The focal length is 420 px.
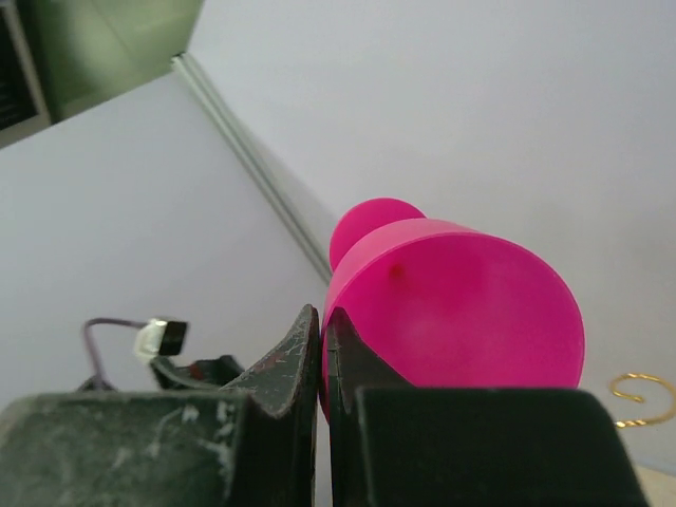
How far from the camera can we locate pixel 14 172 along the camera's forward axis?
0.69 meters

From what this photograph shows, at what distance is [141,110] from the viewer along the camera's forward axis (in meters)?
0.80

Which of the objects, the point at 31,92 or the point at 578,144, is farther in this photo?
the point at 31,92

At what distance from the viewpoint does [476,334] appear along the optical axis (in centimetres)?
16.8

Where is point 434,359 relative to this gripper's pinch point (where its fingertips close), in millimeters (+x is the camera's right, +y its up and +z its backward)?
(44, -23, -24)

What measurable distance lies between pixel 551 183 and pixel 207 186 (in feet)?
2.09

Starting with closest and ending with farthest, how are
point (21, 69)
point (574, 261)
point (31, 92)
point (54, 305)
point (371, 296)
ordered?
1. point (371, 296)
2. point (574, 261)
3. point (54, 305)
4. point (21, 69)
5. point (31, 92)

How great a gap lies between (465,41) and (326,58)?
0.758 feet

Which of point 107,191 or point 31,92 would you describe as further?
point 31,92

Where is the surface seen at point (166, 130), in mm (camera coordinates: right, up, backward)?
(-339, 250, -814)

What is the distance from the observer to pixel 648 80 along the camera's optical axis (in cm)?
34.2

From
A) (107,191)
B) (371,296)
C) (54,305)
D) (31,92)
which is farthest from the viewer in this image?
(31,92)

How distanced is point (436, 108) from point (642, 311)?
339 millimetres

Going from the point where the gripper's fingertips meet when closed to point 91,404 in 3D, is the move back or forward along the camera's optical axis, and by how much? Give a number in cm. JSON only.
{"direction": "back", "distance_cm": 11.6}

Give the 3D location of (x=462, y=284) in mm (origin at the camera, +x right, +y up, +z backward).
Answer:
(51, -11, -168)

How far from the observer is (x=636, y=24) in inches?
12.86

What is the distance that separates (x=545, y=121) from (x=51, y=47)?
2.70m

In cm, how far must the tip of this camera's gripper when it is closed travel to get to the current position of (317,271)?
79.6

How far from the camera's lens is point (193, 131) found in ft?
2.75

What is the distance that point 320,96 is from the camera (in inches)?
26.00

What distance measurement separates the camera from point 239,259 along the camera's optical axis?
86.1cm

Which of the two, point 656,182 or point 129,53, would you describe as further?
point 129,53

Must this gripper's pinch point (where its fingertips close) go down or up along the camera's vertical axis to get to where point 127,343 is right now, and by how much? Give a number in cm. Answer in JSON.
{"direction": "down", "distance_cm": 13.8}

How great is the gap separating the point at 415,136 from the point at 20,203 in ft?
2.17

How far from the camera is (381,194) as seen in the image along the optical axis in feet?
2.27

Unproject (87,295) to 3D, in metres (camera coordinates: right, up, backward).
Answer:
(-0.444, -0.068, -0.727)

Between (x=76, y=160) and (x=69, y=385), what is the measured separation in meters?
0.40
